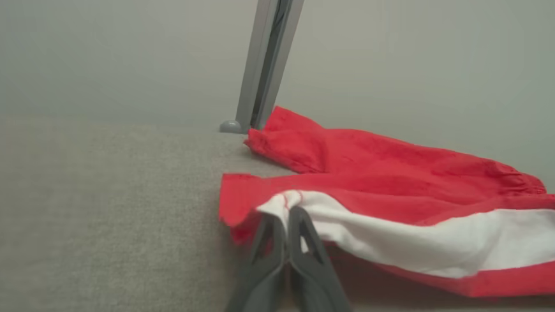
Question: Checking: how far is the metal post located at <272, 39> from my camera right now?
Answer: about 57.1 centimeters

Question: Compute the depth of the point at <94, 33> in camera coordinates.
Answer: about 49.7 centimeters

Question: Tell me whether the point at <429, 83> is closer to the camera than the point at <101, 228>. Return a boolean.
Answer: false

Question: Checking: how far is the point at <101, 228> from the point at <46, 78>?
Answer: about 46.0 centimeters

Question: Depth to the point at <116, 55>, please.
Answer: about 51.9 centimeters

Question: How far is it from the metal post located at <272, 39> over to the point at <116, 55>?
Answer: about 25.5 centimeters

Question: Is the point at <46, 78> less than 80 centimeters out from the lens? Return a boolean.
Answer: true

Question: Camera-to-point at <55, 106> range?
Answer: about 54.0 centimeters

